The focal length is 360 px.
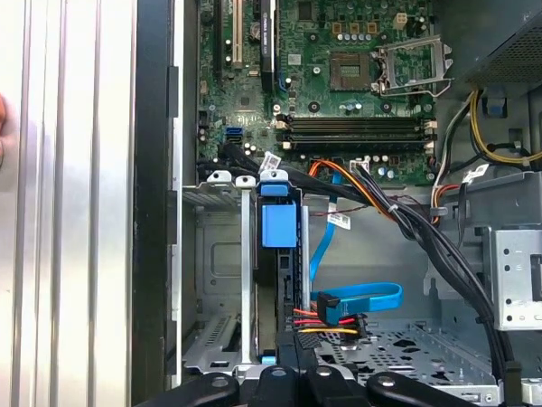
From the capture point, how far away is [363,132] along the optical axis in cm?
36.5

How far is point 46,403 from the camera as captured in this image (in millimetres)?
366

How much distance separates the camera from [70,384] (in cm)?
36.9

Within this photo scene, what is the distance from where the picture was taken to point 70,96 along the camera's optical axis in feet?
1.30

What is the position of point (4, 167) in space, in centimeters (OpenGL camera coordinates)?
(-29.1, 3.9, -38.9)

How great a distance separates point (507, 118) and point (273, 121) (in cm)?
25.5

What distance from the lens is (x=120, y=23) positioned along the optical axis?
0.41m

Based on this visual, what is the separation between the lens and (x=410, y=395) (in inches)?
4.04

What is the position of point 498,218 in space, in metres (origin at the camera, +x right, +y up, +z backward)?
(0.174, -0.011, -0.270)

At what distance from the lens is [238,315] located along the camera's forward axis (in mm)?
364

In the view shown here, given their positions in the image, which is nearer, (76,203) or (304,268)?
(304,268)

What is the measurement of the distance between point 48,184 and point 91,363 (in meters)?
0.20

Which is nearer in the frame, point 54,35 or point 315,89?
point 315,89

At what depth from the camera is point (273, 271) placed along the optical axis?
0.23 m

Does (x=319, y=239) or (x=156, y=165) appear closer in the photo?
(x=156, y=165)

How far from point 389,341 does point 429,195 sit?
15.5 cm

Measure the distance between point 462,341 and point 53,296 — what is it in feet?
1.35

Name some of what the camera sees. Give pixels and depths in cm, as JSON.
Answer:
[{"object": "motherboard", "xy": [346, 70], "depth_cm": 37.9}, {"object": "disk", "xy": [278, 260], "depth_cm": 22.8}]
